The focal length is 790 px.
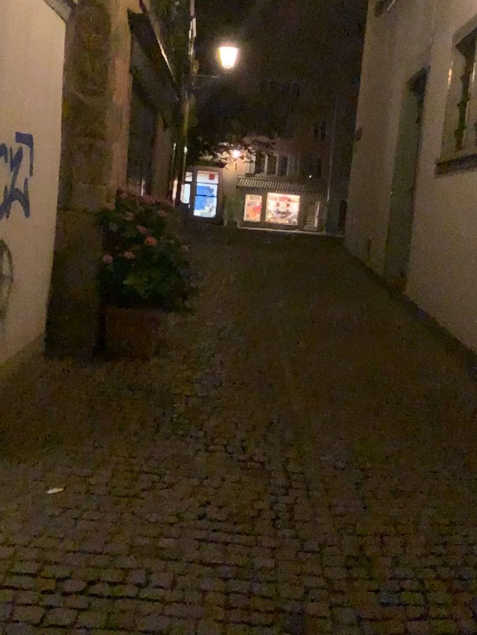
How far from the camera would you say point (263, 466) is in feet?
14.3

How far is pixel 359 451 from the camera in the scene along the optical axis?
464 cm

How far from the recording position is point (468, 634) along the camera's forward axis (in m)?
2.92

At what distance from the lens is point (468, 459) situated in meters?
4.54

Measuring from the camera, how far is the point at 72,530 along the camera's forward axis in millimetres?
3440

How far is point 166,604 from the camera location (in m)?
2.98

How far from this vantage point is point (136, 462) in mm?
4243

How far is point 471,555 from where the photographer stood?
348 cm

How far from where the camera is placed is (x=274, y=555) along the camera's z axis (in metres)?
3.41
